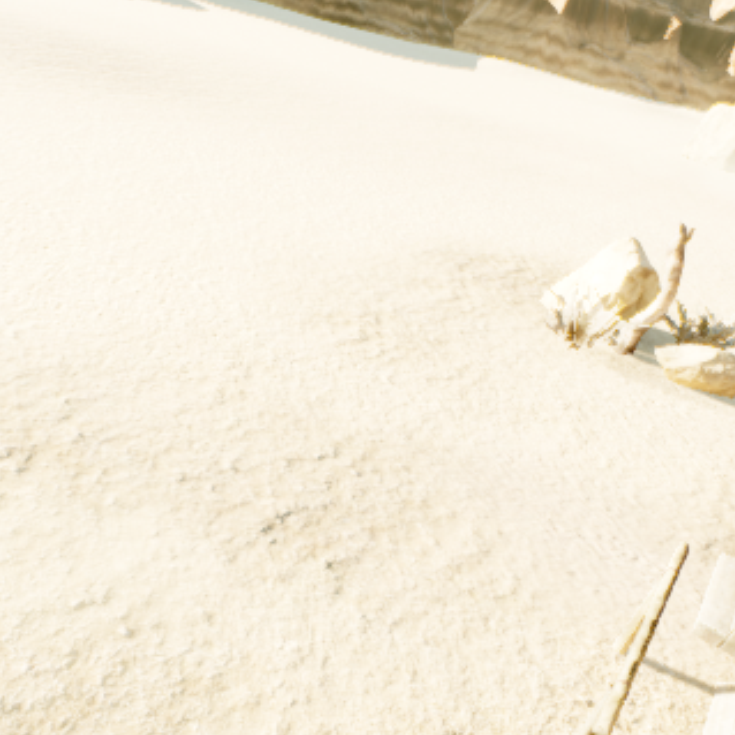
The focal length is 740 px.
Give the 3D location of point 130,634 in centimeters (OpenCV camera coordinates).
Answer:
(-189, 211, 540)

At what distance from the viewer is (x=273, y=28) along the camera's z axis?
71.8 metres

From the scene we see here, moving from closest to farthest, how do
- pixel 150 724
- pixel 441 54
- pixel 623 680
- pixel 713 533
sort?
pixel 150 724 → pixel 623 680 → pixel 713 533 → pixel 441 54

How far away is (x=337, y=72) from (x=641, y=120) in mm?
35752

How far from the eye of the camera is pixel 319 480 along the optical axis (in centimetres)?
820

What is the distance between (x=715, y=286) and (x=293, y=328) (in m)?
14.5

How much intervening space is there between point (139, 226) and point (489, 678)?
1129cm

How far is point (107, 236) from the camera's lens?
13.5 m

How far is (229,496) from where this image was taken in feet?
24.4

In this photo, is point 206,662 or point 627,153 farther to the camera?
point 627,153

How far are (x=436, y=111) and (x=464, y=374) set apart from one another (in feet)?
113

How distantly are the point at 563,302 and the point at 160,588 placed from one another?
1070 centimetres

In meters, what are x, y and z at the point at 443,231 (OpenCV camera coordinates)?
(1.75, -3.22, 20.15)

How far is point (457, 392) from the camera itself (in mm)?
11374

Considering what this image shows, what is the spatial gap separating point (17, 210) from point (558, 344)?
10224mm

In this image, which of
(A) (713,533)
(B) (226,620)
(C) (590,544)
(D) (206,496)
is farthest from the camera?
(A) (713,533)

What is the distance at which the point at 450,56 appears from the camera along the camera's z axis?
8576 cm

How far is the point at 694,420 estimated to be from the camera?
42.2 ft

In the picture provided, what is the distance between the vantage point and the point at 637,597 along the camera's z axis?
786cm

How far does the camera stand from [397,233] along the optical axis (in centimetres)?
1881

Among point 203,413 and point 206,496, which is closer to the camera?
point 206,496

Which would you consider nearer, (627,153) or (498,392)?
(498,392)

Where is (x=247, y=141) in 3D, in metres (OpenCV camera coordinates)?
(-3.89, -6.75, 24.32)
